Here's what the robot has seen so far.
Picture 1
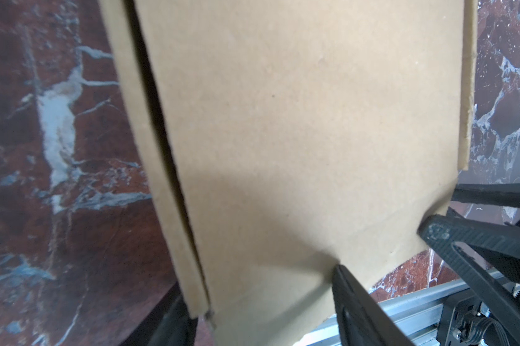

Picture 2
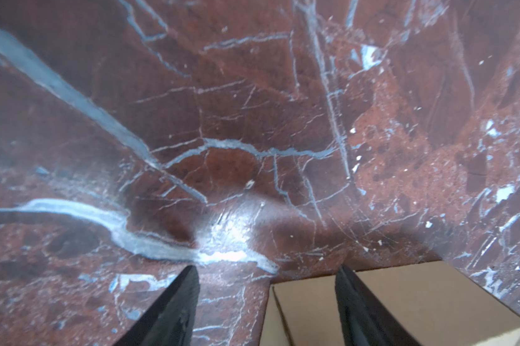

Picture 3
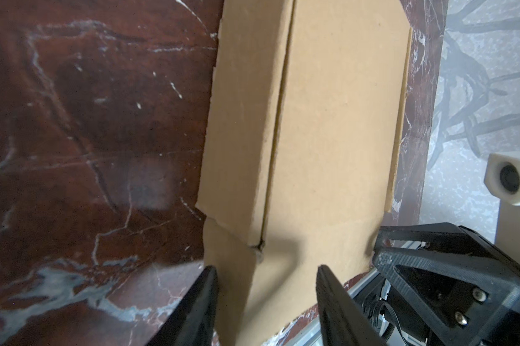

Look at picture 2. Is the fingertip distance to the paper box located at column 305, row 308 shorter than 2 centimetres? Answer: No
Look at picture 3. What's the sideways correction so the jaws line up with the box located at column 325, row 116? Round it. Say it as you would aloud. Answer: Three centimetres to the right
